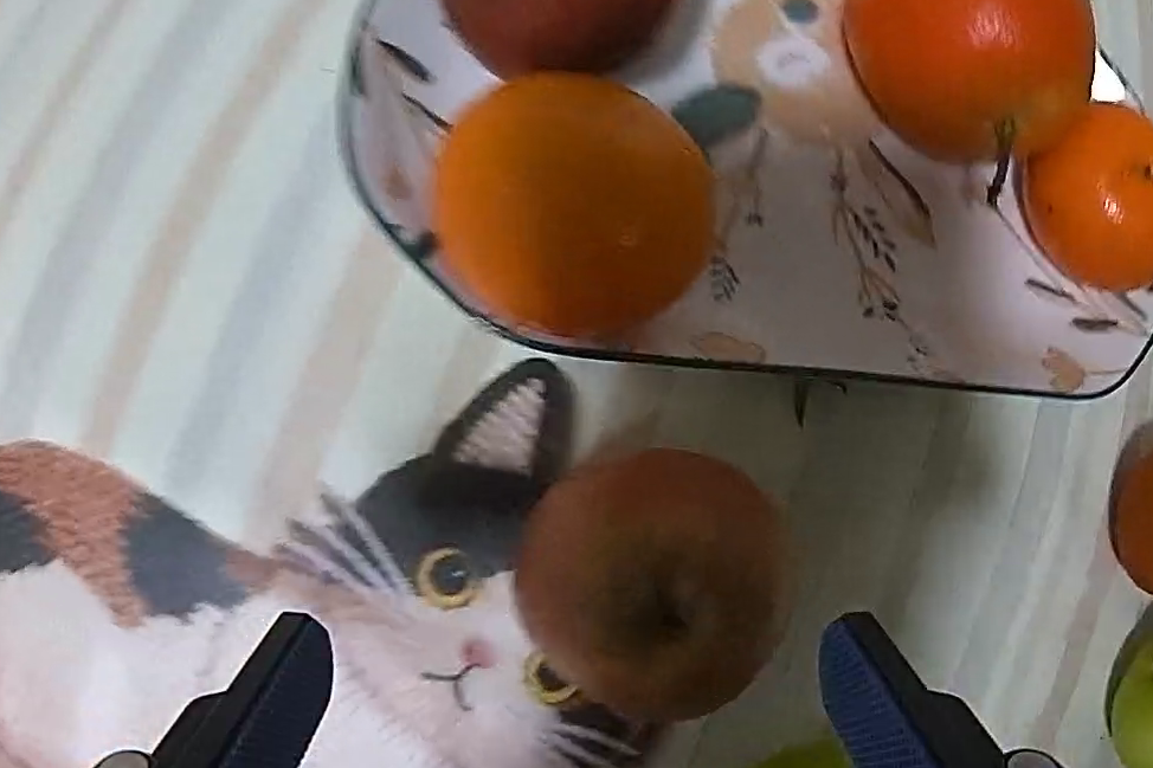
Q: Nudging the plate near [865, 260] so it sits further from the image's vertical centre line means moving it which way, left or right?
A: right
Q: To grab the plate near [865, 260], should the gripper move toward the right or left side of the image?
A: right
